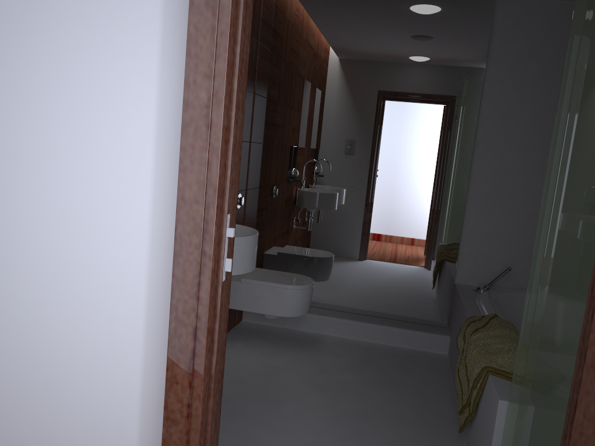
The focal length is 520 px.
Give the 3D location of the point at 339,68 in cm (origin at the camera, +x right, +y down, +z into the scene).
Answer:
(29, -106, 351)

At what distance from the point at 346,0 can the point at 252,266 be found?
210 cm

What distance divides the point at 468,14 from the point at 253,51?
4.59ft

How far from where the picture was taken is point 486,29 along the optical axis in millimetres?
3292

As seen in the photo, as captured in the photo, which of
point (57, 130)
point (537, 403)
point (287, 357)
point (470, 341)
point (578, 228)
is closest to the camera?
point (57, 130)

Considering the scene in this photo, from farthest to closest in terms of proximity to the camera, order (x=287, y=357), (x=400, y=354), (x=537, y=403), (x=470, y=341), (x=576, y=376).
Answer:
(x=400, y=354), (x=287, y=357), (x=470, y=341), (x=537, y=403), (x=576, y=376)

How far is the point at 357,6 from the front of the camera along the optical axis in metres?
3.44

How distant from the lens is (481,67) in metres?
3.33

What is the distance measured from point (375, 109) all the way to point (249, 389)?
199 centimetres

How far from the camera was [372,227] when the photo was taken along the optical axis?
3.60 meters

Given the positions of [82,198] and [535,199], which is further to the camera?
[535,199]

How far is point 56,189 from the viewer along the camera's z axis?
1102 millimetres

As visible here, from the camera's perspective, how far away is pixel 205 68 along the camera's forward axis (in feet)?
3.11

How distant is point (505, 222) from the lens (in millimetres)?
3433

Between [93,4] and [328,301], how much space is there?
2946 millimetres

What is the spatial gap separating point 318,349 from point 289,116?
1.60m

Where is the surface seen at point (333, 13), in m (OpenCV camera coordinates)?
(0.24, -1.42, 3.48)

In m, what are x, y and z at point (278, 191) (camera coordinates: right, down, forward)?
(-0.14, -0.23, 3.71)

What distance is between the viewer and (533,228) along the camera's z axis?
340 centimetres

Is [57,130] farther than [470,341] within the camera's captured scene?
No

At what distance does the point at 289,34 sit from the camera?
3.55m

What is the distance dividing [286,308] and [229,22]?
7.83ft

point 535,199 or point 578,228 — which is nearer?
point 578,228
